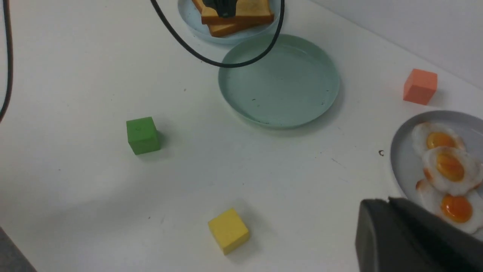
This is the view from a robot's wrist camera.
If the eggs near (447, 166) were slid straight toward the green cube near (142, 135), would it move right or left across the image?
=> left
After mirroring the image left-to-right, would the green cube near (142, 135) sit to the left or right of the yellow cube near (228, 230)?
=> right
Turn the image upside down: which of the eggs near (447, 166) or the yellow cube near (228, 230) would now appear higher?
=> the yellow cube
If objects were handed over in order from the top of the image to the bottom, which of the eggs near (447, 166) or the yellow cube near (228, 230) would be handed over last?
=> the yellow cube
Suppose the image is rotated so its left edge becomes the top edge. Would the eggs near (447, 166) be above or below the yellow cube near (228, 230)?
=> below
